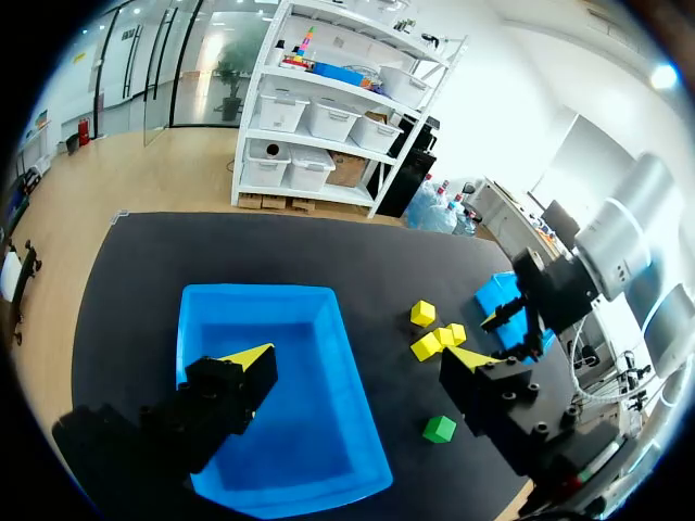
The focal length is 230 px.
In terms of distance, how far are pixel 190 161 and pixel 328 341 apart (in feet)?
7.079

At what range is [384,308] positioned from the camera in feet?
1.208

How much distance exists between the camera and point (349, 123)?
123.2cm

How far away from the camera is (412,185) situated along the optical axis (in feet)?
5.945

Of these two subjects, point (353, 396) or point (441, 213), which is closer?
point (353, 396)

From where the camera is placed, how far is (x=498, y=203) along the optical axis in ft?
9.021

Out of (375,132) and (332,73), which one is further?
(375,132)

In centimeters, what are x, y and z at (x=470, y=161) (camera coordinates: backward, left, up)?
(-227.0, -133.3, 123.3)

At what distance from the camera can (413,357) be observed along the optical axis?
32.5 cm

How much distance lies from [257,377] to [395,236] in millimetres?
478

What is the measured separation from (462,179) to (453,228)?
119.5 centimetres

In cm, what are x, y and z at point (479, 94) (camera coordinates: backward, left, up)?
(-162.7, -126.0, 177.0)

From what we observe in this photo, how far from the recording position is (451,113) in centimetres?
177.3

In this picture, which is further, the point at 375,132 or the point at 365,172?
the point at 365,172

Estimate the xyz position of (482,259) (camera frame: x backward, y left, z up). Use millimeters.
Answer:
(-667, -405, 17)

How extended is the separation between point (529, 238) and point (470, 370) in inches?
126.30

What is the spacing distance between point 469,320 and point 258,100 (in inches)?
64.82

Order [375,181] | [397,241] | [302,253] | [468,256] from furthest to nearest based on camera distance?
[375,181], [468,256], [397,241], [302,253]

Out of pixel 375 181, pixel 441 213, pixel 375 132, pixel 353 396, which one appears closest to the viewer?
pixel 353 396

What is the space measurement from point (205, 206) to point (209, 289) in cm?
143.6

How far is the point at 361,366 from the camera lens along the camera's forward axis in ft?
0.931

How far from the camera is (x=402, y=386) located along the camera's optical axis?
0.932 ft

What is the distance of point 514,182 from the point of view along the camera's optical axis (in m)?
2.665
